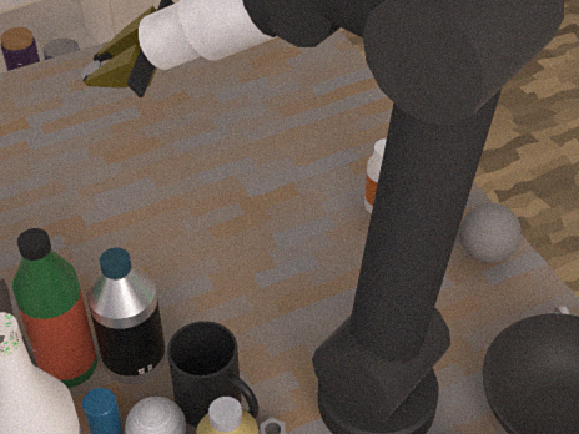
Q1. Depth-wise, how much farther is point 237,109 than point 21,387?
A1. 59.9 cm.

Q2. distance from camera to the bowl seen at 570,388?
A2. 107.9 cm.

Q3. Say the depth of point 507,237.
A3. 115.8 cm.

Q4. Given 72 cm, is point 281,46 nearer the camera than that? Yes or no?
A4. No.

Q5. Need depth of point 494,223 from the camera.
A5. 115.7 cm.

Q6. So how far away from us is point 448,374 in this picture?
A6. 109.7 cm.

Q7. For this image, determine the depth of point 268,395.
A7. 108.0 cm.

